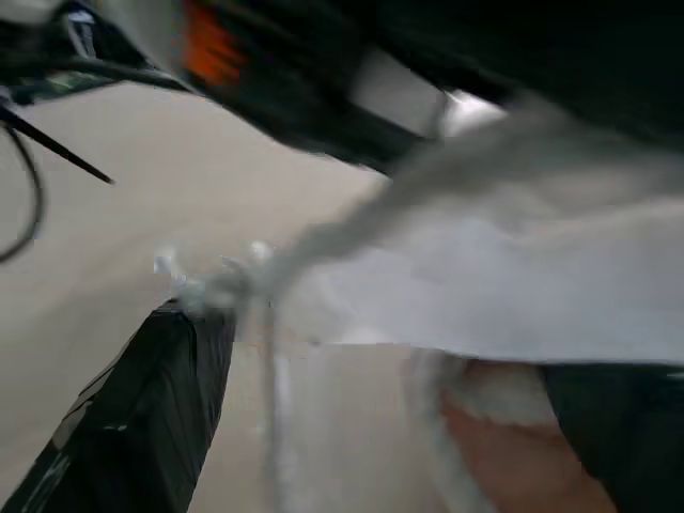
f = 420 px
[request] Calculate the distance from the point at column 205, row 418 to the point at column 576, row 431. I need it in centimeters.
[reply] 6.5
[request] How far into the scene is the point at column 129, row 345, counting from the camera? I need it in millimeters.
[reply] 68
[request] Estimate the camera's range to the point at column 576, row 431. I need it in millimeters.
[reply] 72
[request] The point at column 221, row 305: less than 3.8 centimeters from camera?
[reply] no
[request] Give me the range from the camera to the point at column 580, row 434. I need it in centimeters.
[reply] 7.2
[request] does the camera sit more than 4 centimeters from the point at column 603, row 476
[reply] yes
